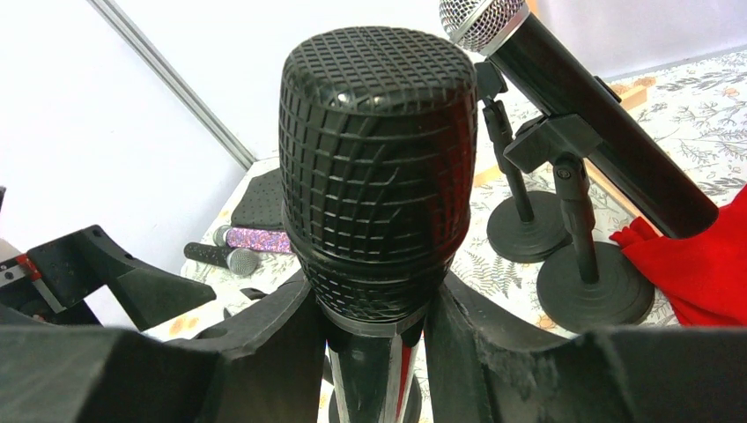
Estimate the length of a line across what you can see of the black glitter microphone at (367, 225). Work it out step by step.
Actual size ≈ 4.0 cm
Opposite edges: (284, 225), (468, 225)
Apparent size = 468 − 284 = 184 px
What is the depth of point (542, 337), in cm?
7.1
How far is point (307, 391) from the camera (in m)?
0.095
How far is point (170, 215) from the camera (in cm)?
88.7
